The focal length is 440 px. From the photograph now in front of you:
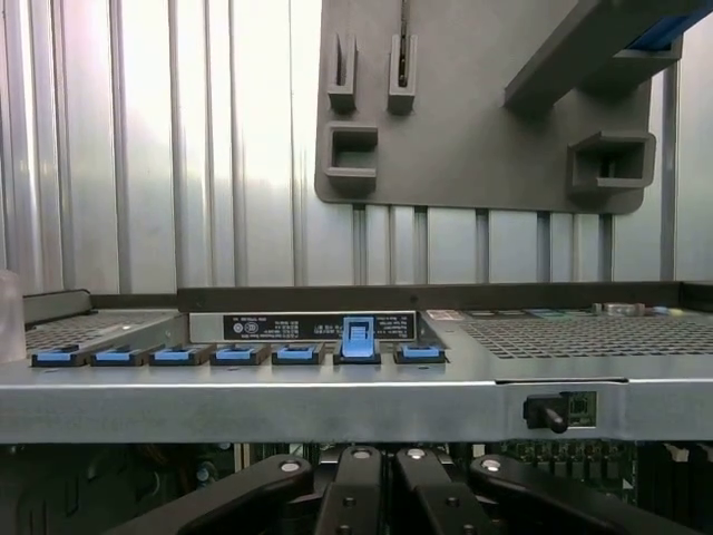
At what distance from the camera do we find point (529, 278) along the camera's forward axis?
28.4cm

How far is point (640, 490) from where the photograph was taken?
26.6 cm

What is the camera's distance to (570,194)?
275mm

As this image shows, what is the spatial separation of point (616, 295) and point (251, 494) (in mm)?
257

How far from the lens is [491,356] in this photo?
5.86 inches

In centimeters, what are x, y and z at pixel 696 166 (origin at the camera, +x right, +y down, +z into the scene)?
(21.9, -6.8, 27.8)

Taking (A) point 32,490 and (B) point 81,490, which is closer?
(A) point 32,490

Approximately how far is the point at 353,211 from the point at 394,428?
0.186 m

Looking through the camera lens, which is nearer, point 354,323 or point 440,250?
point 354,323

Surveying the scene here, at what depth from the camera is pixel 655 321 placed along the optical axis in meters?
0.217

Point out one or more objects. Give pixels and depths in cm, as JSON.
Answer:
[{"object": "grey tray", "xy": [479, 124], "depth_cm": 27.7}]

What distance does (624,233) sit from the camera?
282 millimetres

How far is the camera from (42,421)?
123mm

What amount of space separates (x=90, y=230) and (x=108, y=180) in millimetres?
35

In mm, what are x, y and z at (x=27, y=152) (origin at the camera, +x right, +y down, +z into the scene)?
(-218, -80, 288)

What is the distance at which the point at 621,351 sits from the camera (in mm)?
151

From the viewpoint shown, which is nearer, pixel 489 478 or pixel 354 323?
pixel 489 478

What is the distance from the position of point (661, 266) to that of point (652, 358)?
17.5cm
